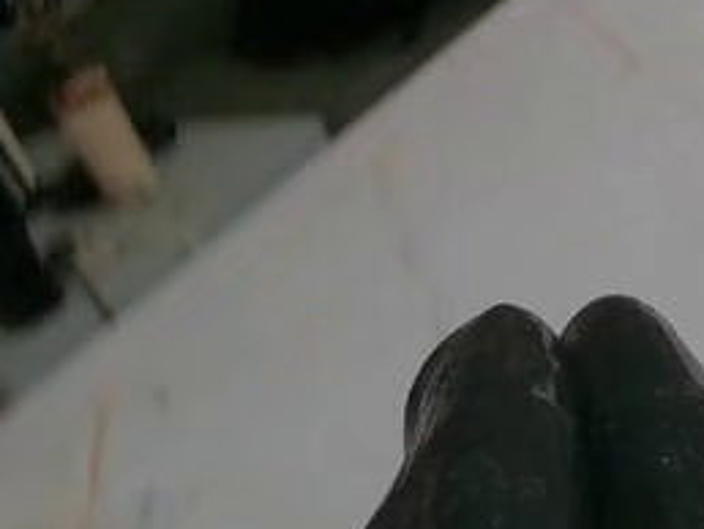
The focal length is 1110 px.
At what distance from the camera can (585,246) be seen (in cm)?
31.6

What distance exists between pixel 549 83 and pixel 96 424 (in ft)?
0.70

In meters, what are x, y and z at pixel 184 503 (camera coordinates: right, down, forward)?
(-0.042, 0.061, 0.289)

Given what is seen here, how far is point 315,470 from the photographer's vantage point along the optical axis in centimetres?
27.8

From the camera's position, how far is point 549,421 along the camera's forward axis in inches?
2.83

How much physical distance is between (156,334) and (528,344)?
30.9 cm

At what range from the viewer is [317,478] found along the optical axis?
0.898 feet

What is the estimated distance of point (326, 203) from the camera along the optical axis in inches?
16.44

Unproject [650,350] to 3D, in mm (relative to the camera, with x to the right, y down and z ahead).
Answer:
(23, 7, 84)

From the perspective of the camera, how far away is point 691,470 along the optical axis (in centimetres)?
6.6

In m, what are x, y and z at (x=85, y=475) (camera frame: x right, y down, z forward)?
(-0.074, 0.060, 0.321)

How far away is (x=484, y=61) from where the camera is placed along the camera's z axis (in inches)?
18.95

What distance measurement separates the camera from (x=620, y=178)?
1.121 feet

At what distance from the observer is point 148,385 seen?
351mm
